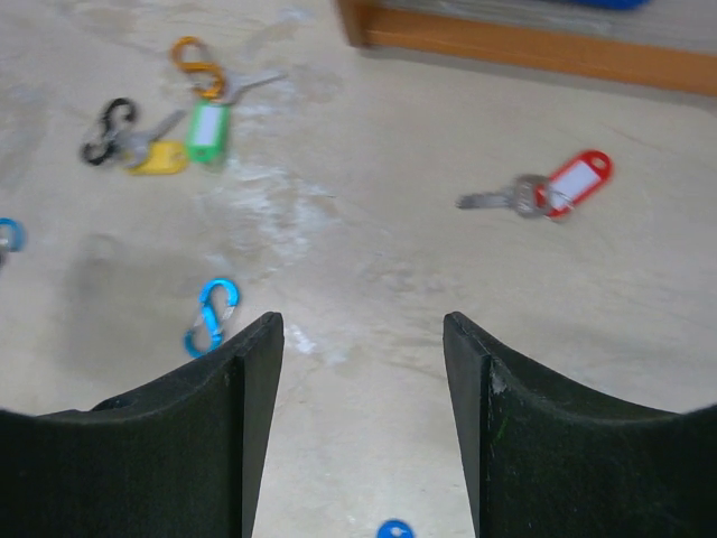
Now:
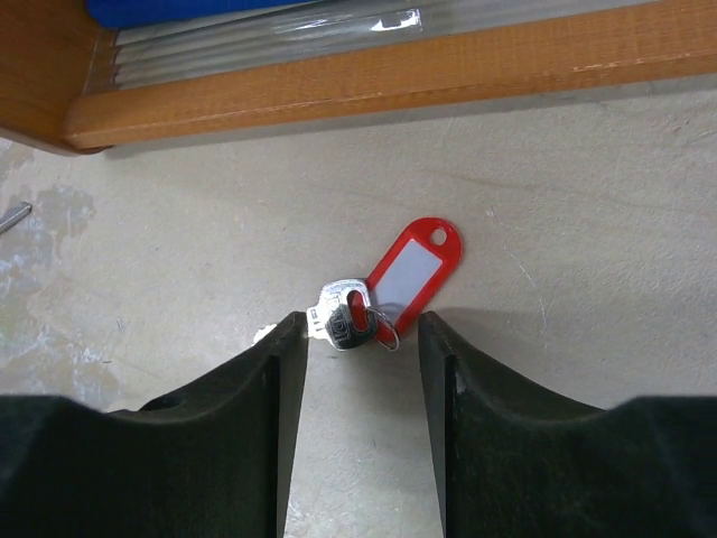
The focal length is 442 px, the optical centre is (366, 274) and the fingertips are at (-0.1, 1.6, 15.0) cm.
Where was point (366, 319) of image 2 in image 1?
[544, 201]
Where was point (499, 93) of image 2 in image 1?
[672, 87]
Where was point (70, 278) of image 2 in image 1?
[309, 132]
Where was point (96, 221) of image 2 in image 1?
[343, 97]
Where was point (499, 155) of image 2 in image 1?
[646, 125]
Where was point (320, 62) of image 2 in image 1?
[571, 37]
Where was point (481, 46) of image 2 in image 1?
[673, 58]
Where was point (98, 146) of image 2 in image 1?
[382, 44]
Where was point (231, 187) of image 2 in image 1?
[461, 100]
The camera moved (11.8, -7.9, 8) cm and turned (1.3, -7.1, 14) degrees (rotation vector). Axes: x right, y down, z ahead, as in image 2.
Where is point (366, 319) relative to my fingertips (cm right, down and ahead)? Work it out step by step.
In image 1: (544, 201)
Lens distortion: small
Without the rotation = (544, 201) rotated by (-1.3, 7.1, -14) degrees = (586, 157)
Parallax in x = 586 − 366 = 220 px
Pixels from centre = 586 − 366 = 220 px
Depth = (focal length × move right − pixels from centre × move ahead) / parallax = (442 × 11.8 − 220 × 8) / 220 = (5215.6 − 1760) / 220 = 3455.6 / 220 = 15.7 cm
Right of the camera = (x − centre x) × depth / focal length = (366 − 366) × 15.7 / 442 = 0.0 cm
Down from the camera = (y − centre y) × depth / focal length = (319 − 274) × 15.7 / 442 = 1.6 cm
From the fingertips = (right, down, depth) − fingertips = (0.0, 1.6, 15.7) − (-0.1, 1.6, 15.0) = (0.1, 0.0, 0.7) cm
Between the fingers? yes
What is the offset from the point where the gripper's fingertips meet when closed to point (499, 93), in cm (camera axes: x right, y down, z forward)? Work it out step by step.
In image 1: (672, 87)
Lens distortion: small
Without the rotation = (672, 87) rotated by (-1.3, 7.1, -14) degrees = (696, 1)
Parallax in x = 696 − 499 = 197 px
Pixels from centre = 696 − 366 = 330 px
Depth = (focal length × move right − pixels from centre × move ahead) / parallax = (442 × 11.8 − 330 × 8) / 197 = (5215.6 − 2640) / 197 = 2575.6 / 197 = 13.1 cm
Right of the camera = (x − centre x) × depth / focal length = (499 − 366) × 13.1 / 442 = 3.9 cm
Down from the camera = (y − centre y) × depth / focal length = (93 − 274) × 13.1 / 442 = -5.4 cm
From the fingertips = (right, down, depth) − fingertips = (3.9, -5.4, 13.1) − (-0.1, 1.6, 15.0) = (4.0, -7.0, -1.9) cm
Between the fingers? no
